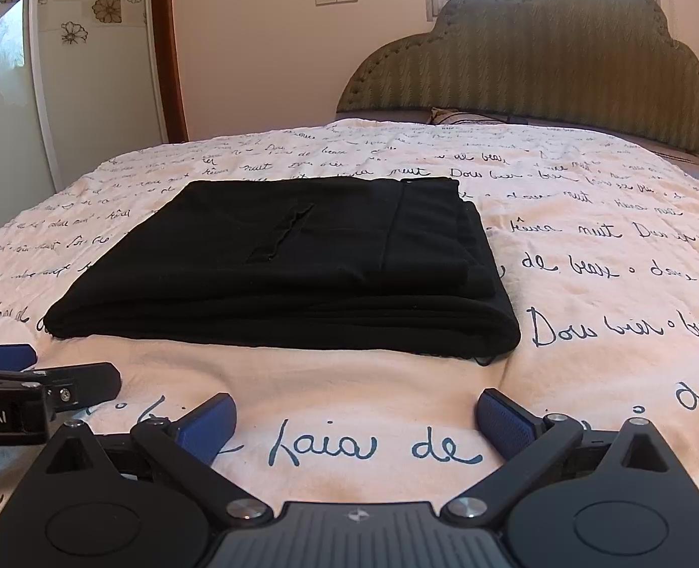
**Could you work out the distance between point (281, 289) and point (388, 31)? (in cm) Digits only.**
146.6

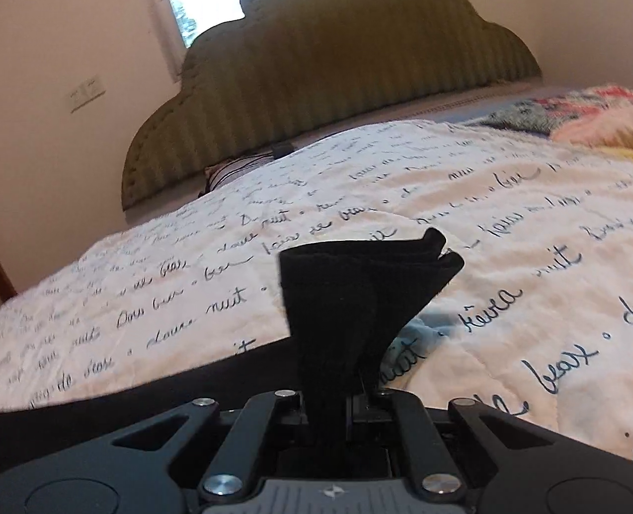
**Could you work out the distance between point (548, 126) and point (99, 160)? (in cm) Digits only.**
148.2

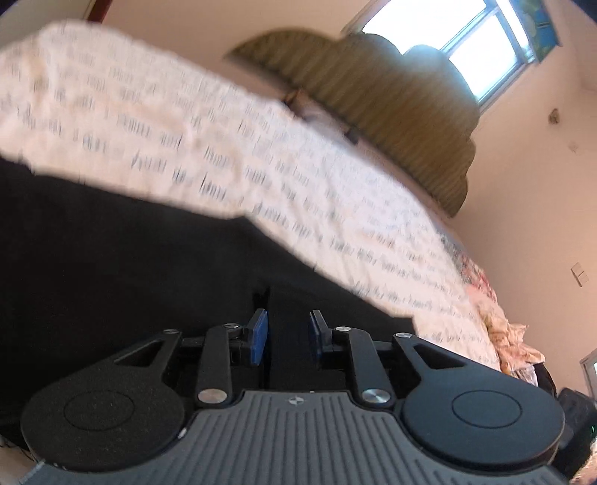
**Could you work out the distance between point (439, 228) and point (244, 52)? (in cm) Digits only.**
129.5

